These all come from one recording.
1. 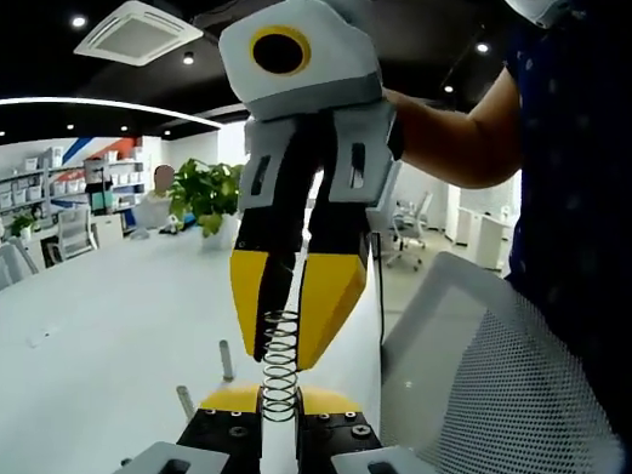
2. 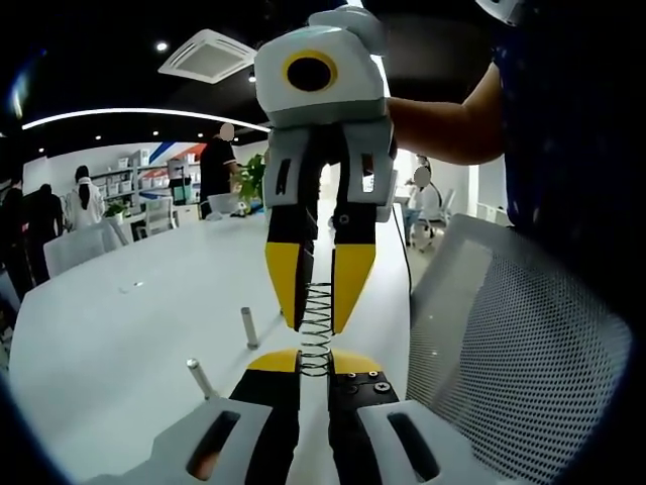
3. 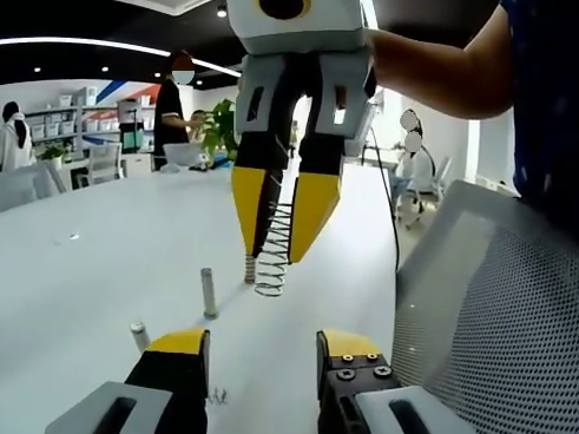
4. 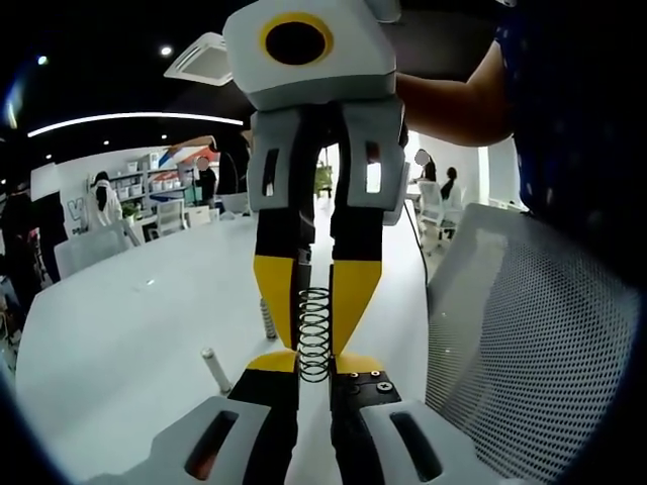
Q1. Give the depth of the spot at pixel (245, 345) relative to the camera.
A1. The depth is 23.7 cm.

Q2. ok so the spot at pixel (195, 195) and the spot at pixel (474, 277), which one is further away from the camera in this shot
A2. The farther one is the spot at pixel (195, 195).

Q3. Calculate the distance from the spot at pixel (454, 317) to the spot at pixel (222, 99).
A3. 485.3 cm

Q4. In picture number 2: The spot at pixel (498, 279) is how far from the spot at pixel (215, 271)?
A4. That's roughly 54.9 cm.

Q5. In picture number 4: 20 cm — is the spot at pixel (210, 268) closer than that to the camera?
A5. No.

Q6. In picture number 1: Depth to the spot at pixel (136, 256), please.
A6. 78.6 cm.

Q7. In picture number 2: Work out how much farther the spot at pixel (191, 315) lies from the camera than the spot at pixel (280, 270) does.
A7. Just about 18.5 cm.

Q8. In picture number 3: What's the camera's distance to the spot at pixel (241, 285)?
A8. I'd estimate 31.0 cm.

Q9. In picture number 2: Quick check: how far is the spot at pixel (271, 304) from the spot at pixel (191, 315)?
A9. They're about 14.2 cm apart.

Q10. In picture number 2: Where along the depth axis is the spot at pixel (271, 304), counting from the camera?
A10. About 34.6 cm from the camera.

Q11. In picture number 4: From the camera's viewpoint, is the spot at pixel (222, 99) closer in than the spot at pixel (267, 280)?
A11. No.

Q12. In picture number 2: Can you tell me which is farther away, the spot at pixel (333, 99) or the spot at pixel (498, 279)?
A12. Looks like the spot at pixel (498, 279).

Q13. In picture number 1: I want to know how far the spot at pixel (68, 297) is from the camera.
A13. Around 42.0 cm.

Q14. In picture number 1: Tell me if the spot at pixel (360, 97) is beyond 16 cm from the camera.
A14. No.

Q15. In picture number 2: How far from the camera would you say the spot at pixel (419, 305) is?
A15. About 31.6 cm from the camera.

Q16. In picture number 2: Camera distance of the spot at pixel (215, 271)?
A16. Looks like 47.8 cm.

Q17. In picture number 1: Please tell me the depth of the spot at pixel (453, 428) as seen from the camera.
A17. 15.9 cm, roughly.

